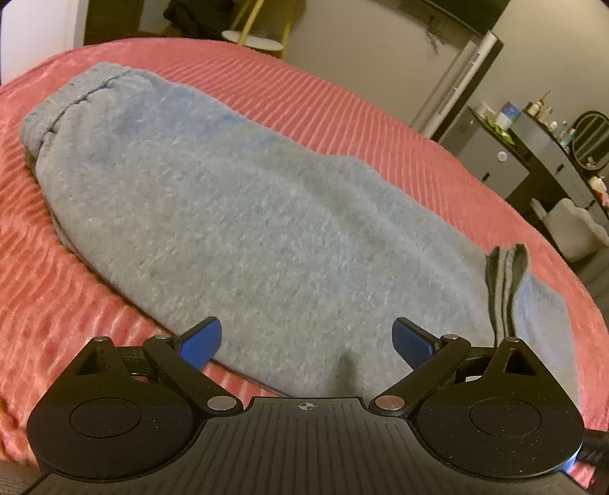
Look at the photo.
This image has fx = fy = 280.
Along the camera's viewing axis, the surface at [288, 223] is 22.9 cm out.
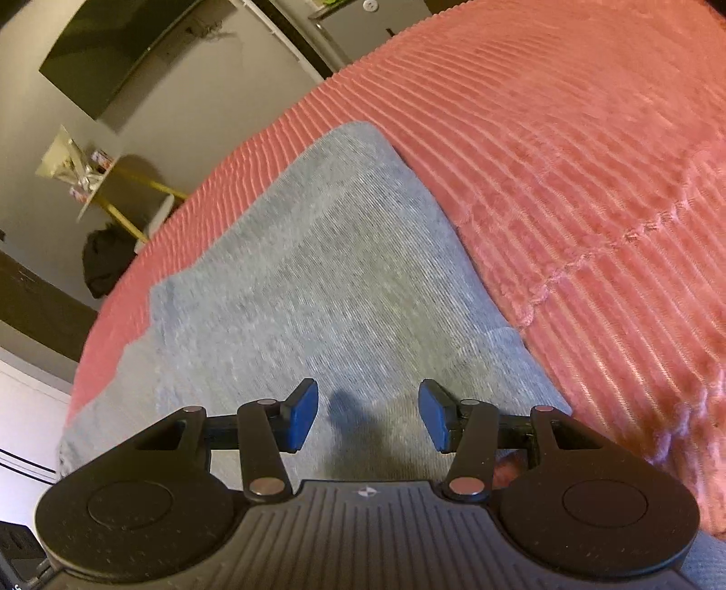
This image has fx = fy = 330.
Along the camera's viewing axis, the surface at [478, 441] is 7.4 cm out.
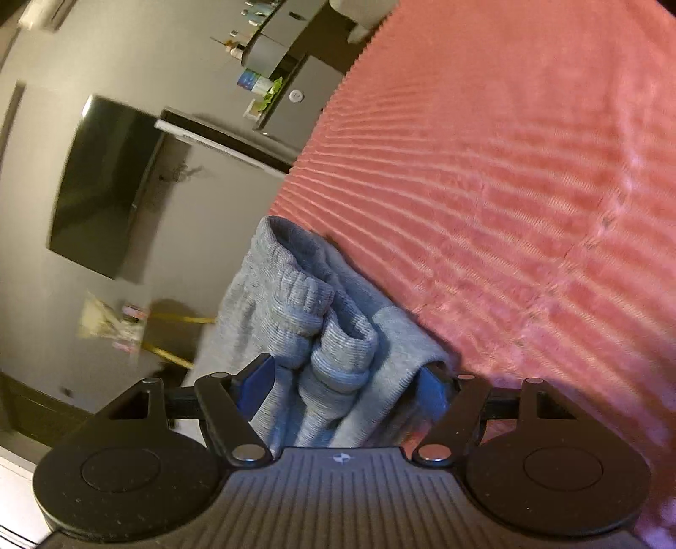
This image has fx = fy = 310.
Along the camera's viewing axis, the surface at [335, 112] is 44.5 cm out.
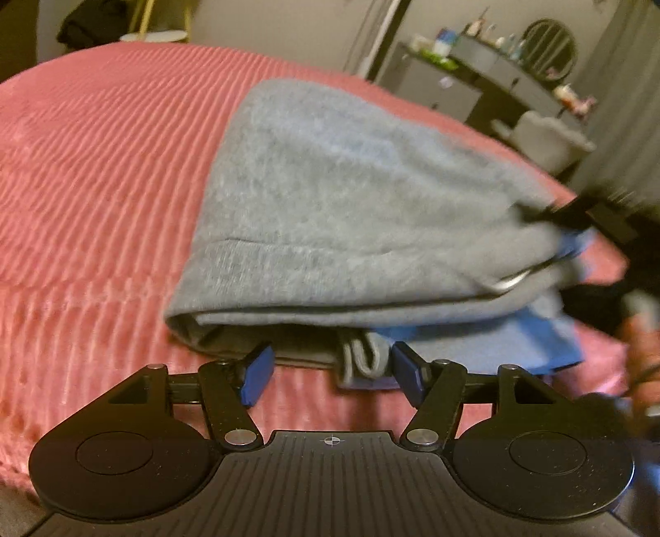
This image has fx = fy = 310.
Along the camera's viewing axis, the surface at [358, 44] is 143.1 cm out.
